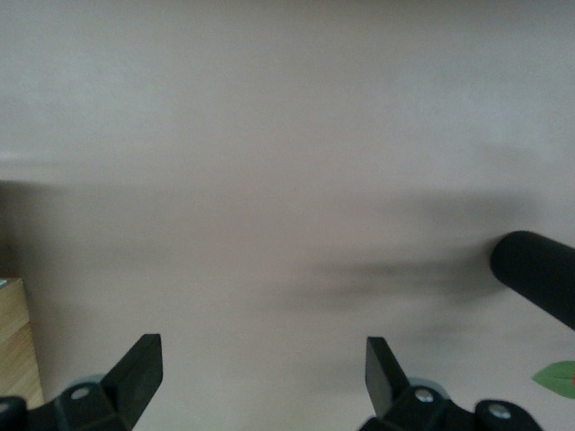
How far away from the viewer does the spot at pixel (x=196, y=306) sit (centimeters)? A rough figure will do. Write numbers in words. Fifty-seven centimetres.
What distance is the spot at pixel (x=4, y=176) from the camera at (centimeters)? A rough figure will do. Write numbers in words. Fifty centimetres.
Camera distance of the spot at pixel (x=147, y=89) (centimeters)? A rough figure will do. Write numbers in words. Forty-eight centimetres.
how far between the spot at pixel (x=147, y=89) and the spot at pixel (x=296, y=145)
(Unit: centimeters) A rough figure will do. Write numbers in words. Twenty-two centimetres.
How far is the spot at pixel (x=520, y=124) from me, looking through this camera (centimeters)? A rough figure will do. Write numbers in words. Fifty-two centimetres.
